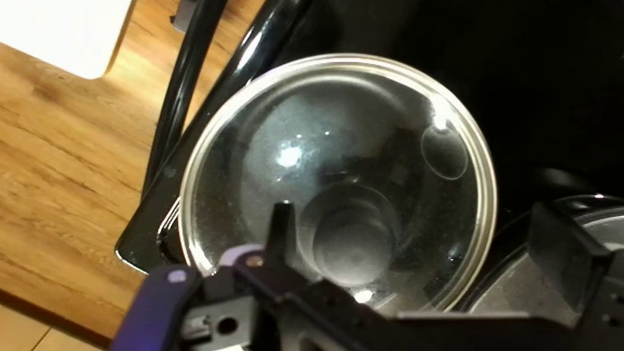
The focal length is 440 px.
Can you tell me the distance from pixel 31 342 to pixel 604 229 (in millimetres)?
1360

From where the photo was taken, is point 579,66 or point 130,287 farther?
point 130,287

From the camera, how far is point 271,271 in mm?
113

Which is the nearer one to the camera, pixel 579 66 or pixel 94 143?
pixel 579 66

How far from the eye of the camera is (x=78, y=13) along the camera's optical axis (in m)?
0.40

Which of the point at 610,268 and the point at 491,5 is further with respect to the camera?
the point at 491,5

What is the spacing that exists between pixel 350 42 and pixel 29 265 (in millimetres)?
1327

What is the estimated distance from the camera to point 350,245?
212 mm

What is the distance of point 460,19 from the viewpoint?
33.1 centimetres

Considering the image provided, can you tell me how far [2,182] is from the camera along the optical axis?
1219mm

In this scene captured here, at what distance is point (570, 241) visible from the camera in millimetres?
131

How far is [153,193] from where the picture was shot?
34.8cm

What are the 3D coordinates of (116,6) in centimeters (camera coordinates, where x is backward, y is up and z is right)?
(-40.2, 15.1, -17.5)

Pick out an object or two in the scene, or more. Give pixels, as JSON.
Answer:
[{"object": "lid", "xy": [337, 123]}]

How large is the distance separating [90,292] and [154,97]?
0.62 m

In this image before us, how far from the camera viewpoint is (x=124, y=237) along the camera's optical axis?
0.35 m

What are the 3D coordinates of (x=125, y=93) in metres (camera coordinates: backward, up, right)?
(-1.164, 0.215, -0.483)

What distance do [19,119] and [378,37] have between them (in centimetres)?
116.7
